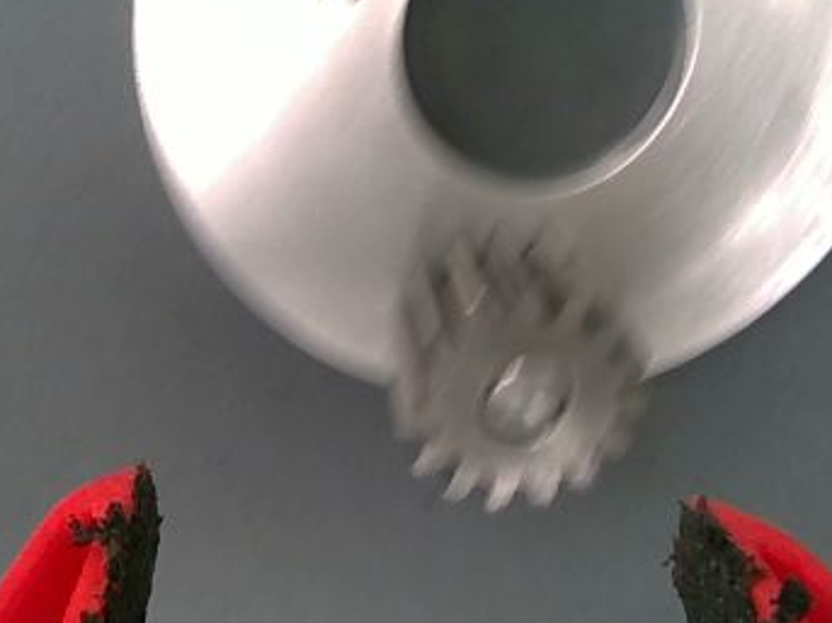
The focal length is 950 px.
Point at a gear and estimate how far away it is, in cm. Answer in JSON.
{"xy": [517, 384], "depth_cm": 15.1}
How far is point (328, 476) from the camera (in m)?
0.201
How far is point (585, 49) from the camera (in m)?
0.166
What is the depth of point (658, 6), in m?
0.163
